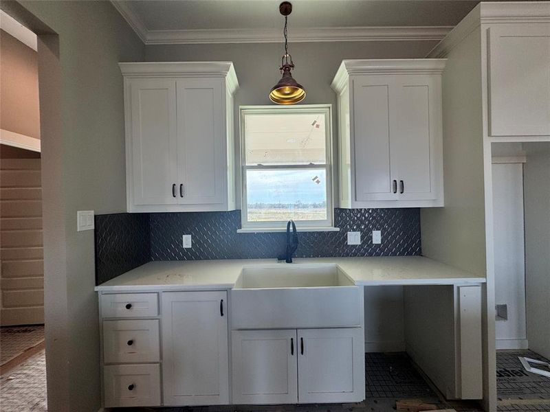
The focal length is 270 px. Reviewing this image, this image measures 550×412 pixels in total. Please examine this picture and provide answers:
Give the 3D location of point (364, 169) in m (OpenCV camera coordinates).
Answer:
(0.70, -0.29, 2.10)

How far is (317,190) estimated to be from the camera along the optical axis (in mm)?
2510

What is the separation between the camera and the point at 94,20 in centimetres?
174

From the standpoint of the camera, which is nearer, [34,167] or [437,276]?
[437,276]

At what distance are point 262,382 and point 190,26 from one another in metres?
2.82

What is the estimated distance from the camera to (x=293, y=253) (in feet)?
8.04

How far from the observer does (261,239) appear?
2463 mm

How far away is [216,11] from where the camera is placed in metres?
2.14

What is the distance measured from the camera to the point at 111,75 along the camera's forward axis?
1906 millimetres

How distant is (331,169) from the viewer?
8.16ft

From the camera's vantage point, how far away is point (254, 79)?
8.03 feet

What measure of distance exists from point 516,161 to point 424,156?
37.0 inches

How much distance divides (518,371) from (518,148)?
174cm

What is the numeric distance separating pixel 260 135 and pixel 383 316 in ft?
6.67

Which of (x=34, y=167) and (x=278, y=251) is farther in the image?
(x=34, y=167)

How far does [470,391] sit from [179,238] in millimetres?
2388

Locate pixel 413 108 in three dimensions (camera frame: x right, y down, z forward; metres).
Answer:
(1.07, -0.75, 2.09)

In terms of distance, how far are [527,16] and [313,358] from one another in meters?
2.49

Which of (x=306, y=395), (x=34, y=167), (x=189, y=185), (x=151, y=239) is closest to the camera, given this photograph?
(x=306, y=395)

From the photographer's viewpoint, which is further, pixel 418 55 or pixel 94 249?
pixel 418 55

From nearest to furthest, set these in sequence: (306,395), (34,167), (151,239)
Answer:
(306,395) < (151,239) < (34,167)

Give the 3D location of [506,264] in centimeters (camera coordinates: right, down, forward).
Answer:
(203, 51, 237)

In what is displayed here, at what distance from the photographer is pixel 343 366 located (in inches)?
66.9
